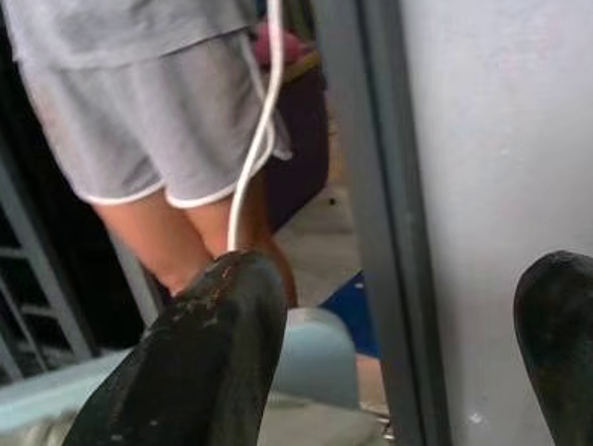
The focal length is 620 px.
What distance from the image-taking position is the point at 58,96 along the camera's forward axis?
888 mm

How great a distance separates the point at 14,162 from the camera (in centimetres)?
112.9

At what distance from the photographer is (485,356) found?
0.852 meters

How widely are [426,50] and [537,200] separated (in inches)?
8.62

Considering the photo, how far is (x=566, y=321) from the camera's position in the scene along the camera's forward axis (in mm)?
81

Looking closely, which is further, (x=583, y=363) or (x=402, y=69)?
(x=402, y=69)

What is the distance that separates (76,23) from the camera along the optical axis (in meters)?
0.817

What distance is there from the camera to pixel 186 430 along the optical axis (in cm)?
6.2

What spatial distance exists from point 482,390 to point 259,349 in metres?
0.872

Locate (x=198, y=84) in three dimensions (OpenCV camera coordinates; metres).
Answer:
(-0.130, -0.188, 0.856)

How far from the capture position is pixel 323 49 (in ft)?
2.260

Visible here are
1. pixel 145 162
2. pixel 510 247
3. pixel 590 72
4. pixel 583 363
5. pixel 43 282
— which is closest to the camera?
pixel 583 363

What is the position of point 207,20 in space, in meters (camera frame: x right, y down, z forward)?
(-0.115, -0.266, 0.831)

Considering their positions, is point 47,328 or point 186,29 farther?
point 47,328

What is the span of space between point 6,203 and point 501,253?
863 mm

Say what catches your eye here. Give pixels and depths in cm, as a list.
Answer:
- grey wall (552, 108): 65.5 cm

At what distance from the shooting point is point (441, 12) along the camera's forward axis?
0.667 m

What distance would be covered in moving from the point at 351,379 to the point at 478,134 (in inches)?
14.86
